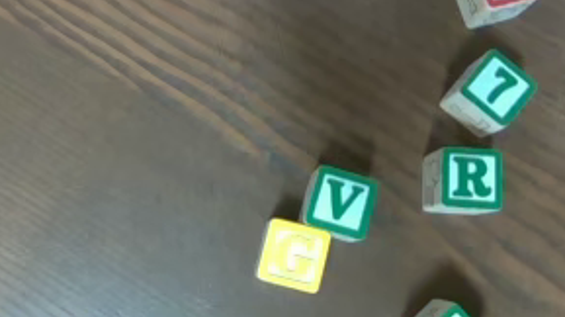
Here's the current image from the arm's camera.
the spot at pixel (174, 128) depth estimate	341 millimetres
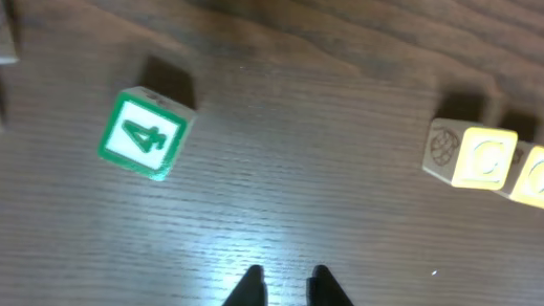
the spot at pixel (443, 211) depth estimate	204 millimetres
